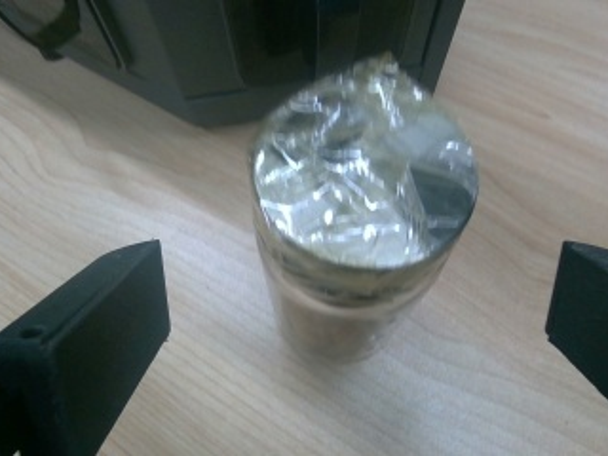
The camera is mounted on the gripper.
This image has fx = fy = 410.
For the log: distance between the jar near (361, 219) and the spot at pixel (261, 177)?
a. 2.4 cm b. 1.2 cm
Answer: a
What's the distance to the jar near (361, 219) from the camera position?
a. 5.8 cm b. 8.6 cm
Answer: b
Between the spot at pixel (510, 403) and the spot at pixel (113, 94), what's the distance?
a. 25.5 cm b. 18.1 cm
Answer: a
